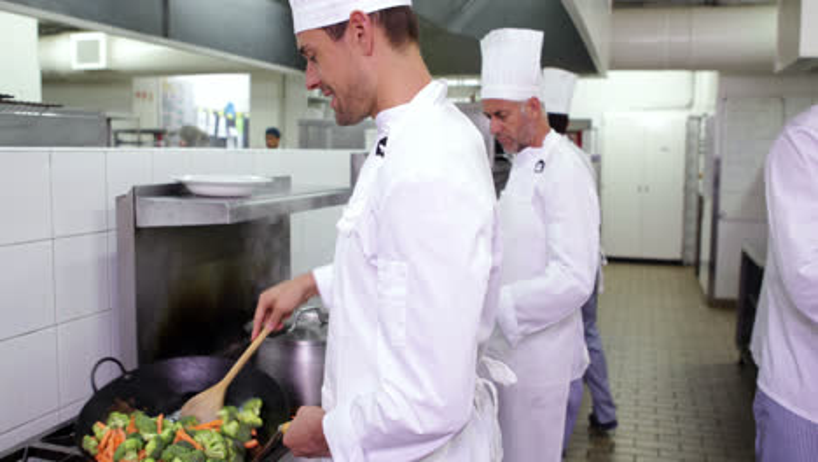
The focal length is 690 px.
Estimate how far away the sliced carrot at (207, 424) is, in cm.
137.0
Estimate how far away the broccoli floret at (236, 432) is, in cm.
133.7
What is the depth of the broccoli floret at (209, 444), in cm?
127.3
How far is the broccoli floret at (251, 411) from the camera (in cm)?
141.0
